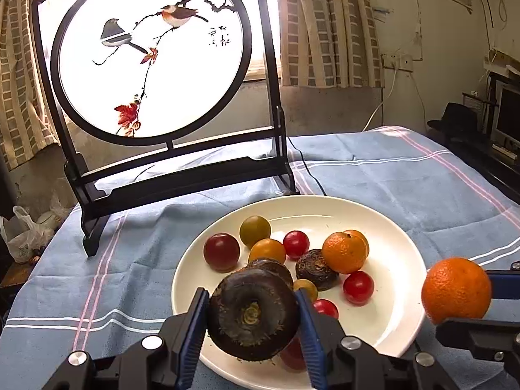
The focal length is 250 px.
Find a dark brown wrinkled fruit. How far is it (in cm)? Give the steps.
Pixel: (253, 308)
Endpoints: (213, 294), (294, 335)
Size in the image = sqrt((294 - 213)^2 + (335 - 294)^2) = 91 px
Physical size: about 3.9 cm
Depth = focal length * physical size / size in the image = 250 * 3.9 / 91 = 10.7 cm
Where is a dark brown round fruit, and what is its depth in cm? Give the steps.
Pixel: (310, 267)
Endpoints: (303, 255), (327, 289)
Size in the image = sqrt((327 - 303)^2 + (289 - 255)^2) = 42 px
Physical size: about 4.1 cm
Depth = focal length * physical size / size in the image = 250 * 4.1 / 42 = 24.4 cm
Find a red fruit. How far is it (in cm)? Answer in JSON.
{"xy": [358, 285], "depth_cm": 21.2}
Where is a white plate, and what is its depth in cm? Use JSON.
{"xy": [388, 321], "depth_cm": 19.6}
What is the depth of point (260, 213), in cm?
33.2
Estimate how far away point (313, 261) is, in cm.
24.2
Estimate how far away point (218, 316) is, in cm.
10.4
